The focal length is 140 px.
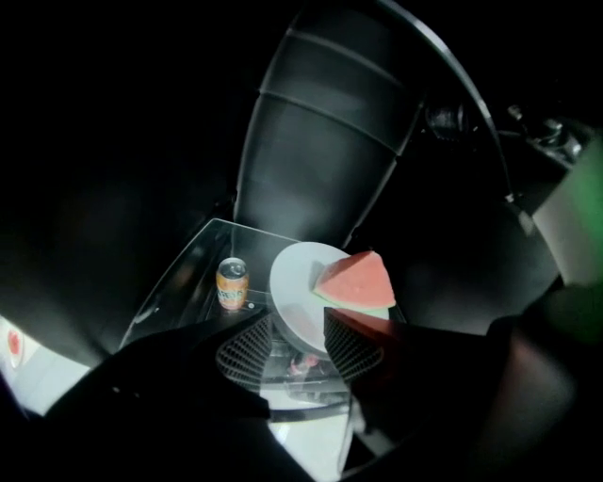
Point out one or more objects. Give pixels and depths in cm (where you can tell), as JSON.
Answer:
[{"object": "glass shelf", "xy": [180, 276]}, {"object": "red watermelon wedge", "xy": [357, 281], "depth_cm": 13.0}, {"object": "white plate", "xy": [294, 283], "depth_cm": 13.7}, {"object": "orange drink can", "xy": [233, 283], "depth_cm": 23.4}]

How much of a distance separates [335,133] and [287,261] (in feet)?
0.692

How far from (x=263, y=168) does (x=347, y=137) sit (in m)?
0.149

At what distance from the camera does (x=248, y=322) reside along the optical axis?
72 mm

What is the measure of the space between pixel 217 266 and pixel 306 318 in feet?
0.615

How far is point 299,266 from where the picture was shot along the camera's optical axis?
0.148m

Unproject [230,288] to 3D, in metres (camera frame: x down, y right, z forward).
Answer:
(0.089, -0.130, 0.236)

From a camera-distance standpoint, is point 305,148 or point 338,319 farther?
point 305,148

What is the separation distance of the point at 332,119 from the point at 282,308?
10.45 inches

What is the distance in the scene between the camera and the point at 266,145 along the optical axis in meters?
0.202

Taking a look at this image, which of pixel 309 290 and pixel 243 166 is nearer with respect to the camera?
pixel 309 290

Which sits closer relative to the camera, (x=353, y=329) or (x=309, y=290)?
(x=353, y=329)

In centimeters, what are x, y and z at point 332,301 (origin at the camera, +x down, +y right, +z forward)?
(6.0, 3.0, 13.1)

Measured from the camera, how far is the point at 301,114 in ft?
0.572

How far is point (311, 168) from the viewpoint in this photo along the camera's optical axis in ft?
0.752

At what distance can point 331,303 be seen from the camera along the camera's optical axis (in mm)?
132

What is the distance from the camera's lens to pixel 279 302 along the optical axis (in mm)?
124

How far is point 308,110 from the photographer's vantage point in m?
0.170
